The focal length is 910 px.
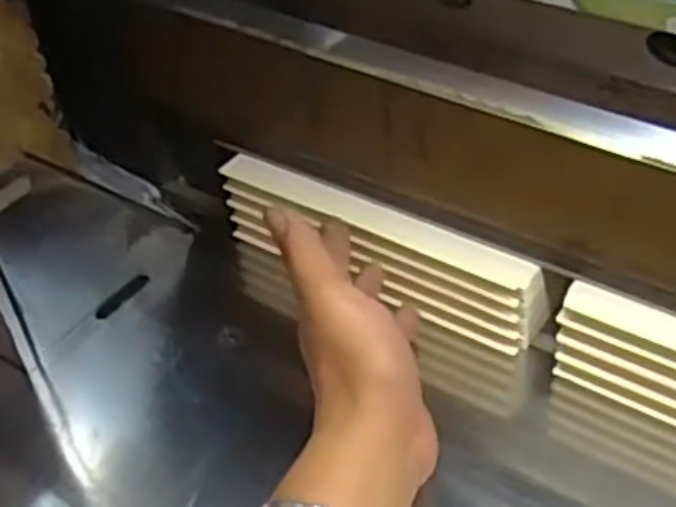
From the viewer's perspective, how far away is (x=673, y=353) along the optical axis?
0.473 meters

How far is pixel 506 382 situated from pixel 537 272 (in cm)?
8.1

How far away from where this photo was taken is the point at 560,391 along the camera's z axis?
20.75 inches

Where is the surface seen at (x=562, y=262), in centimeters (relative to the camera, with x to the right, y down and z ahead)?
(12.2, 0.5, 49.5)

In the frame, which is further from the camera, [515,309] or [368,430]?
[515,309]

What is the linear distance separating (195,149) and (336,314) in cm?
27.3

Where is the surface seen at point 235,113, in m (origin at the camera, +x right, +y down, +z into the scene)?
(-0.068, -0.093, 0.603)

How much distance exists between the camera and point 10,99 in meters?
0.523

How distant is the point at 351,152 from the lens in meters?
0.543

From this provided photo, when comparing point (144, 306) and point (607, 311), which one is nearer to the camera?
point (607, 311)

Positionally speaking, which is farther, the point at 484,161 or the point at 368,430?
the point at 484,161

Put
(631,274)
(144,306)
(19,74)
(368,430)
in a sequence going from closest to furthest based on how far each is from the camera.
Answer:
(368,430)
(631,274)
(19,74)
(144,306)

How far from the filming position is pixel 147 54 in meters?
0.622

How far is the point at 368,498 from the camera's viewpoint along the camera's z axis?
39.0cm

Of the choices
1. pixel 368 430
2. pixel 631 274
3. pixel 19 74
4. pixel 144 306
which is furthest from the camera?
pixel 144 306

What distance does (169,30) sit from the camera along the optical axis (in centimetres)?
59.3

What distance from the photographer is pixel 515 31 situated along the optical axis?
393 mm

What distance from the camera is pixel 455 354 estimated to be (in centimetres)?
54.6

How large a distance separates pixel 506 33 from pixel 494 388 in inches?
9.43

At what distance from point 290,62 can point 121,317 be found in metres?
0.199

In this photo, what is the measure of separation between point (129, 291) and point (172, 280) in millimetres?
36

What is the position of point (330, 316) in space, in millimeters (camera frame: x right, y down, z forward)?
(-4, 28, 416)

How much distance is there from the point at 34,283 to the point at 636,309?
342 mm
